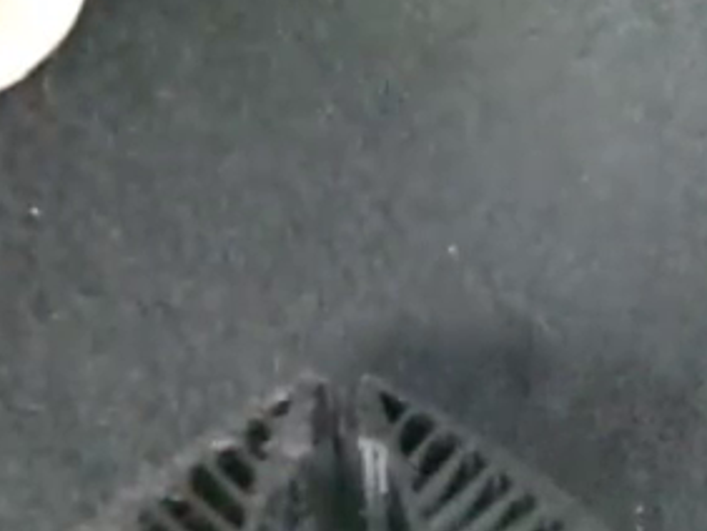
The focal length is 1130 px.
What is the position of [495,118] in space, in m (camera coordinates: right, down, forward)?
(0.019, -0.019, 0.147)

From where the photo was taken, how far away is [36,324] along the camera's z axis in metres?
0.138

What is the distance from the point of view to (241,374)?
14.1 cm

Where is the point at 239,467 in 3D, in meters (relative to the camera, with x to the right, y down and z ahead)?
(-0.011, 0.020, 0.116)

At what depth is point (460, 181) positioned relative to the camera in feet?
0.479

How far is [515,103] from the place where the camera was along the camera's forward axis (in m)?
0.148

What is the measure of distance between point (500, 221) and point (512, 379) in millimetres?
21

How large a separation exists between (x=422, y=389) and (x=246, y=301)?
0.025 meters

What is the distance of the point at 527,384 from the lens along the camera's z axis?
14.5 centimetres

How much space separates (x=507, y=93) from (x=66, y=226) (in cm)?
5.8

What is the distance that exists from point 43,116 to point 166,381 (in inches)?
1.38

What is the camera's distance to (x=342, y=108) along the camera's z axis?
0.145m

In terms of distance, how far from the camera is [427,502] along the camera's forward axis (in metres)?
0.106

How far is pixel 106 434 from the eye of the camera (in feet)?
0.453

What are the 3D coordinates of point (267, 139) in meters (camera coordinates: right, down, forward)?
(-0.011, -0.016, 0.143)

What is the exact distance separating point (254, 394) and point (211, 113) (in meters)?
0.035

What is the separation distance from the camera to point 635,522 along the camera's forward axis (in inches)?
5.72

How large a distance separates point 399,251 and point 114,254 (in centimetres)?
3.5
